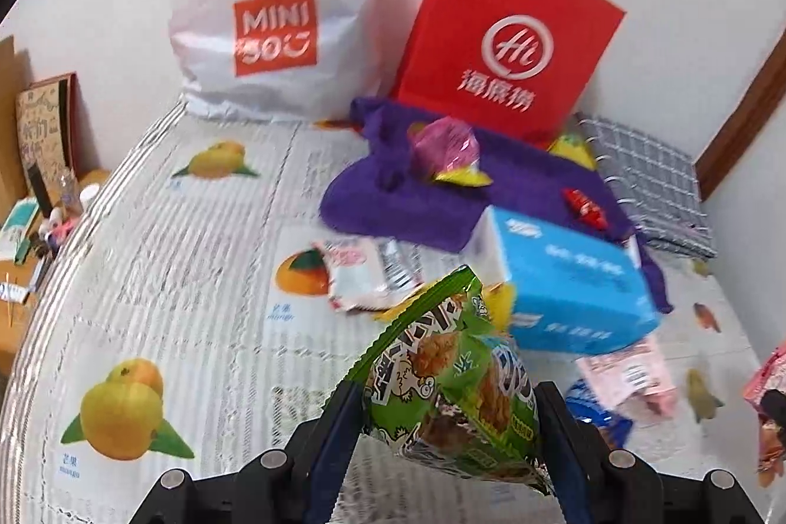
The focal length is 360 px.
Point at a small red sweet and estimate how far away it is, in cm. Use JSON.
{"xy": [588, 212], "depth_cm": 41.8}
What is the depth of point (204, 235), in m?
0.223
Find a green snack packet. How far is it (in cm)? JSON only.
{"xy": [447, 385], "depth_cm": 8.5}
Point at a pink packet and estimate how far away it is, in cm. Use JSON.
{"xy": [634, 369], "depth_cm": 26.4}
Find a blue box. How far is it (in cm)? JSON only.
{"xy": [582, 295], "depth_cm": 24.0}
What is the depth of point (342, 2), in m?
0.249
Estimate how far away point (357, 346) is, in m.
0.219
